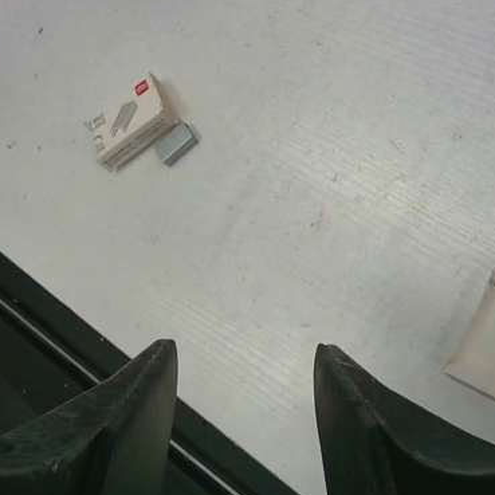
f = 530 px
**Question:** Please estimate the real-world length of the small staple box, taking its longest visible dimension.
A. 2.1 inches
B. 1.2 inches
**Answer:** A

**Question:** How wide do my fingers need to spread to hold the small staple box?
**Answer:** 1.2 inches

